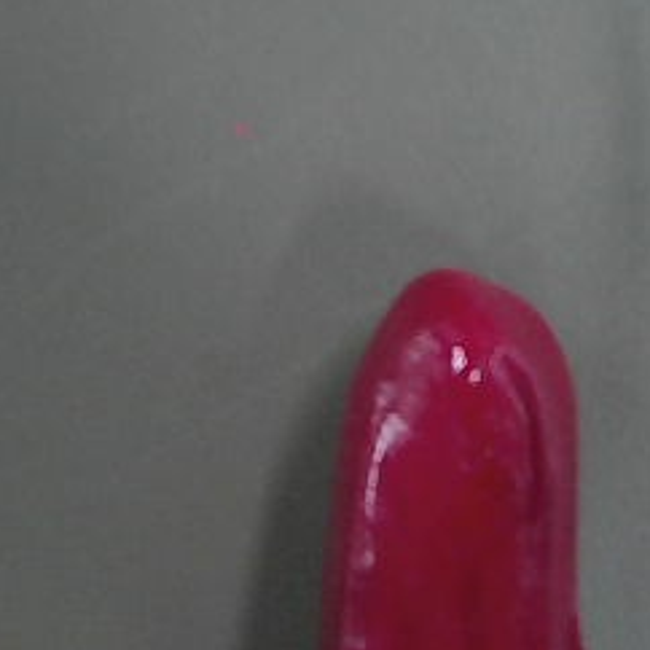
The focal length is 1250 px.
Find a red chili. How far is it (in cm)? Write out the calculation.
Position in the image: (452, 611)
Opposite edges: (331, 527), (576, 527)
Span in pixels = 576 − 331 = 245 px
True span ≈ 2.9 cm
Distance from the camera = focal length × true span ÷ span in pixels = 1250 × 2.9 ÷ 245 = 14.8 cm
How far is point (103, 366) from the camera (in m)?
0.167
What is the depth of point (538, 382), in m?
0.150
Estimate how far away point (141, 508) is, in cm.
16.6
